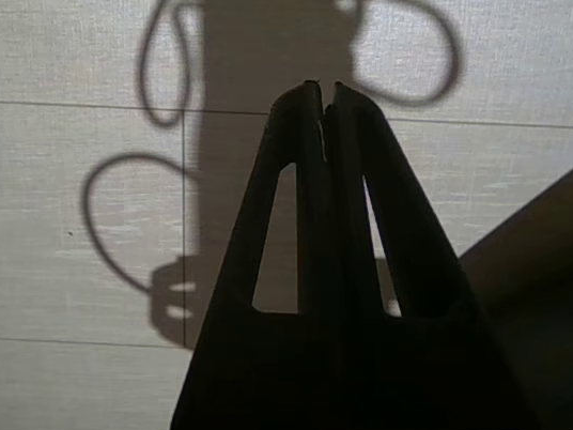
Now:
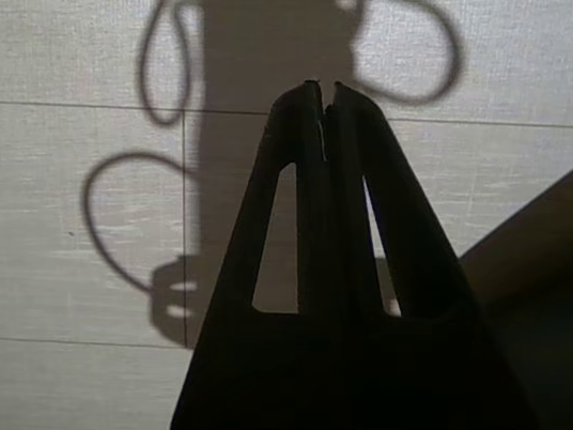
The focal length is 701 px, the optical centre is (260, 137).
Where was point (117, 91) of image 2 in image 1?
[116, 91]
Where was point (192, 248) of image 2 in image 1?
[192, 248]
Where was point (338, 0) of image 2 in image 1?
[337, 1]
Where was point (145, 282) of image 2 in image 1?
[145, 283]
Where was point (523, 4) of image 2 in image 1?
[522, 5]
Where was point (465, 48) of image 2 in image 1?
[464, 49]
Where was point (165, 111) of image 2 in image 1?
[164, 112]
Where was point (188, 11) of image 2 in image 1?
[188, 11]
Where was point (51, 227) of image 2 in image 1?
[51, 227]
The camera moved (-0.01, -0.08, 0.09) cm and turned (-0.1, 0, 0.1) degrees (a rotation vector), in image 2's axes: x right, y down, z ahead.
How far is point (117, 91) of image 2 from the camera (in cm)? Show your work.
In image 1: (116, 91)
Lens distortion: small
Corrected for the turn = (116, 91) rotated by (0.1, 0, -0.1) degrees = (116, 90)
Parallax in x = 116 − 117 = -1 px, too small to triangulate
Depth ≈ 45.7 cm
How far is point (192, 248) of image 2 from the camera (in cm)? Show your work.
In image 1: (192, 248)
Lens distortion: small
Corrected for the turn = (192, 248) rotated by (0.1, 0, -0.1) degrees = (192, 247)
Parallax in y = 247 − 248 = -1 px, too small to triangulate
Depth ≈ 50.4 cm
